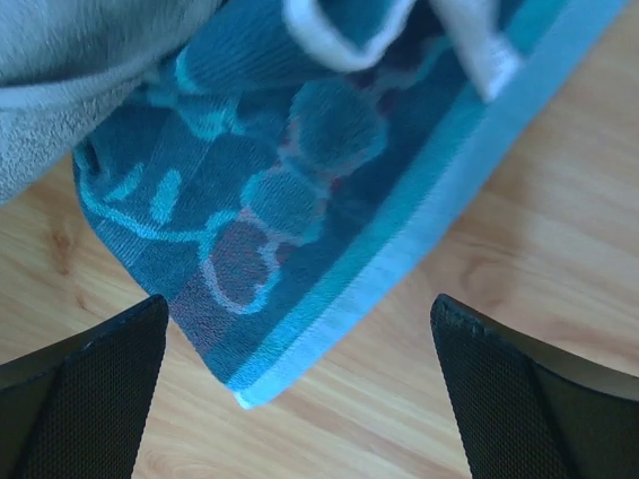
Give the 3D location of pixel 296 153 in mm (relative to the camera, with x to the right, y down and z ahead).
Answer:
(-9, -33, 167)

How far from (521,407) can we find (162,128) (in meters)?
0.162

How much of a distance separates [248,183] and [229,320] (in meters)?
0.067

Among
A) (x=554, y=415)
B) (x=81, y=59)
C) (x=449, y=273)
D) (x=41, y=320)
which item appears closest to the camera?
(x=554, y=415)

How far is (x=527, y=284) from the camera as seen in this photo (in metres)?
0.167

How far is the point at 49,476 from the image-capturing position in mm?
76

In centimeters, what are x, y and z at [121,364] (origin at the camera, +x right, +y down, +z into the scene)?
(-4.9, 3.1, 10.7)

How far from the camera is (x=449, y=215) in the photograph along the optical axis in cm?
16.1

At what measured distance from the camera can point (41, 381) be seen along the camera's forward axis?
7.4 cm

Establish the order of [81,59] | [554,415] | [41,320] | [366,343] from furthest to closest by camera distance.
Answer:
[41,320]
[366,343]
[81,59]
[554,415]

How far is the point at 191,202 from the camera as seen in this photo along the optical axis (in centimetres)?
18.8

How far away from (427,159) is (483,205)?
2.7 cm

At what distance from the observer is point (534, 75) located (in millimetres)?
139

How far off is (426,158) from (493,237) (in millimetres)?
40

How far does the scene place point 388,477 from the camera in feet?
0.721

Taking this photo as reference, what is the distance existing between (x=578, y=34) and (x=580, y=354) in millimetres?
115

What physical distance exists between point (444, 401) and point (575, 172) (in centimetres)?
10.9

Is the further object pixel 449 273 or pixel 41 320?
pixel 41 320

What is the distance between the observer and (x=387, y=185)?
16.4cm

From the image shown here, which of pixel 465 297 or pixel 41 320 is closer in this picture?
pixel 465 297

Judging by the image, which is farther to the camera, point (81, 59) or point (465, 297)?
point (465, 297)

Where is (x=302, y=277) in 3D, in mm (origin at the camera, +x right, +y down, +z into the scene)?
(-8, 16, 187)

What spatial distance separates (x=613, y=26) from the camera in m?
0.133
